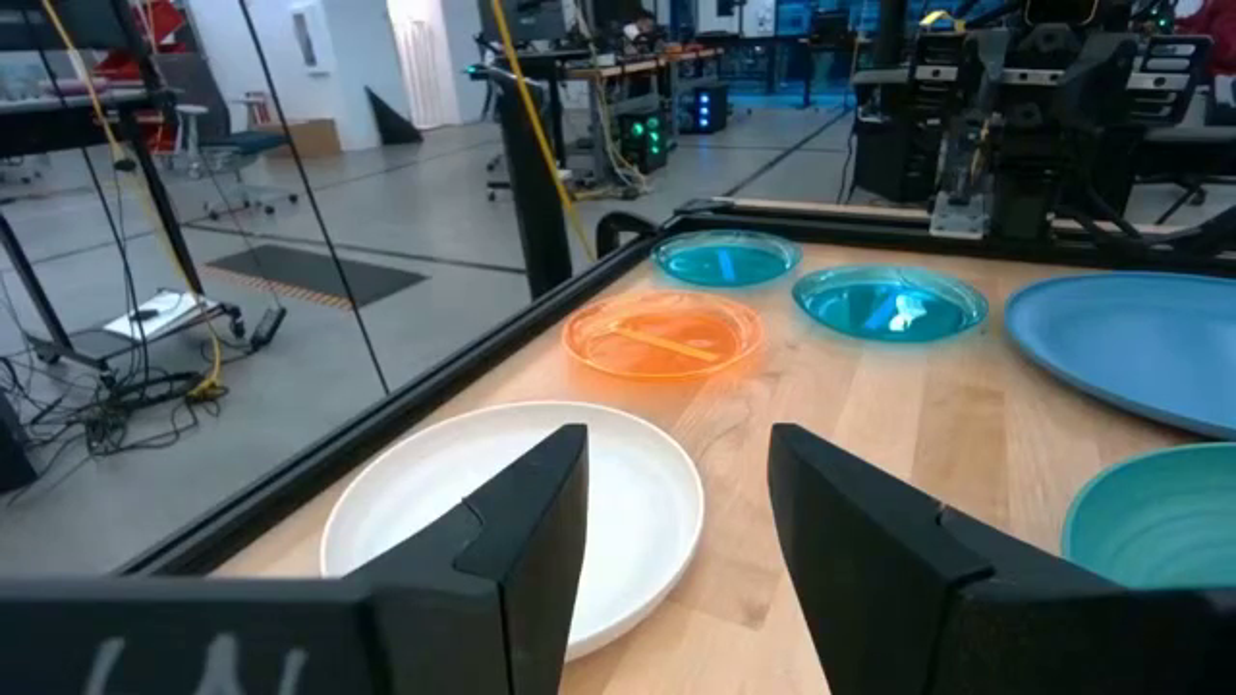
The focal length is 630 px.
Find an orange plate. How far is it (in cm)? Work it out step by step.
Location: (659, 334)
Endpoints: (562, 335), (761, 335)
Apparent size = 761 - 562 = 199 px
Physical size: about 15.9 cm
Depth = focal length * physical size / apparent size = 630 * 15.9 / 199 = 50.3 cm
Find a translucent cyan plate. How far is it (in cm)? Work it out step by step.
Location: (881, 302)
Endpoints: (800, 305), (987, 305)
Apparent size = 987 - 800 = 187 px
Physical size: about 15.0 cm
Depth = focal length * physical size / apparent size = 630 * 15.0 / 187 = 50.5 cm
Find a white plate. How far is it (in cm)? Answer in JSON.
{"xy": [646, 491], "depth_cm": 34.0}
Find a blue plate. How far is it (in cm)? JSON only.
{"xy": [1126, 331], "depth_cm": 47.1}
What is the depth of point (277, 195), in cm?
496.3
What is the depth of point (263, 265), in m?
3.595
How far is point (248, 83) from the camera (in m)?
5.616
